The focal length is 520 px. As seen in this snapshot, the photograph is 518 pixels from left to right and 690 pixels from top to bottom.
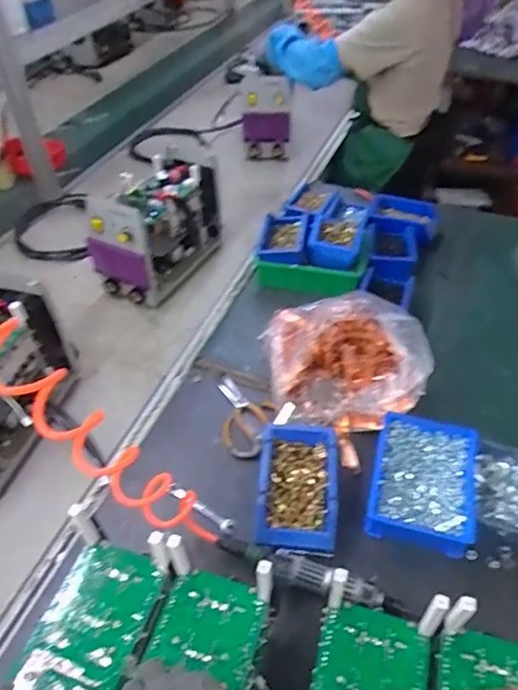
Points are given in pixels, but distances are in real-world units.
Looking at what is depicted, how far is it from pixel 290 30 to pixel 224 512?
122.9cm

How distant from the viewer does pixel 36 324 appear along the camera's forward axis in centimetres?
92.5

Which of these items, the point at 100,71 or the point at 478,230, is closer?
the point at 478,230

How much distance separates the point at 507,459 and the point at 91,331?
830 millimetres

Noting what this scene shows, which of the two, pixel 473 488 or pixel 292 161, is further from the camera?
pixel 292 161

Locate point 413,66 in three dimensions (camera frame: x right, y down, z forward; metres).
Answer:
(0.417, -0.750, 1.405)

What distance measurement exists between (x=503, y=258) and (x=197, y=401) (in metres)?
0.800

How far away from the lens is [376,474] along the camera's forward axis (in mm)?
790

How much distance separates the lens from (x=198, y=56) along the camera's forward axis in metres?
2.149

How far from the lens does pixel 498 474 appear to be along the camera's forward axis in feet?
2.698

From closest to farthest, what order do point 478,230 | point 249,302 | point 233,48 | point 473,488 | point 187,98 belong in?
point 473,488
point 249,302
point 478,230
point 187,98
point 233,48

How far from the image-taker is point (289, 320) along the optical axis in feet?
3.114

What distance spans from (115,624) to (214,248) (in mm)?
885

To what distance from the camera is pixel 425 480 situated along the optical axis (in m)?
0.812

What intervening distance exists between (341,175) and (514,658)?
1321 mm

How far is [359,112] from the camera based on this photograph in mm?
1664

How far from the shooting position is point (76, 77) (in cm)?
223.0

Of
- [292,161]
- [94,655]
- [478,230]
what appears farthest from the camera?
[292,161]

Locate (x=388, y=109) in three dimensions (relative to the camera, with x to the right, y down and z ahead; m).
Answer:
(0.366, -0.665, 1.470)

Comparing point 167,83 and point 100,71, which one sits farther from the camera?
point 100,71

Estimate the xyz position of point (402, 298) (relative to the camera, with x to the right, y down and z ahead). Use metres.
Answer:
(0.289, -0.093, 1.048)

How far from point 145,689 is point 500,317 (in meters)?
0.937

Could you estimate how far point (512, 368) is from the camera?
3.230 feet
